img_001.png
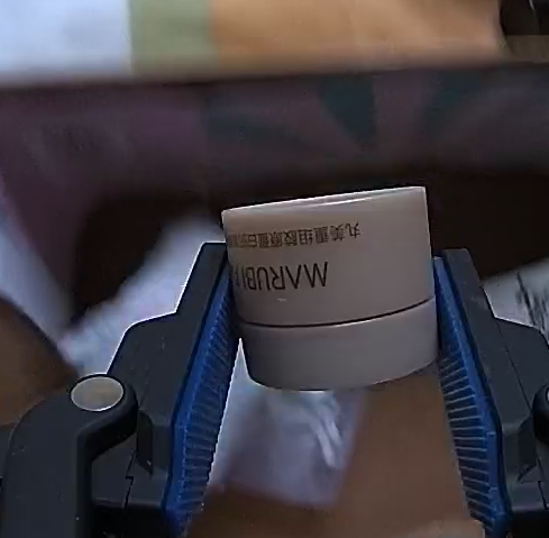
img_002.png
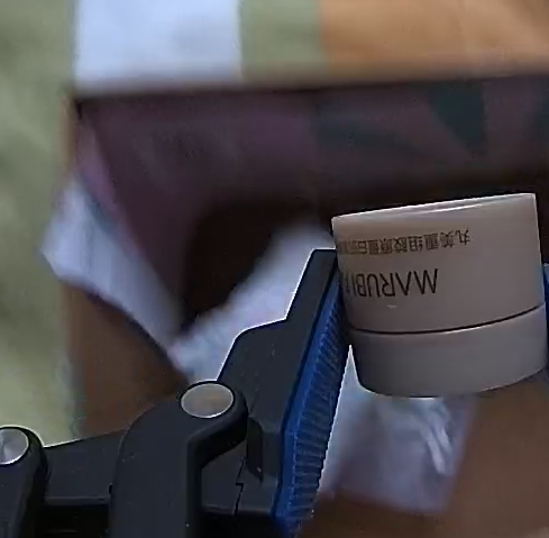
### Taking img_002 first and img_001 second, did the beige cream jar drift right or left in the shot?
left

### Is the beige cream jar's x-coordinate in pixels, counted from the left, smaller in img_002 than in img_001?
no

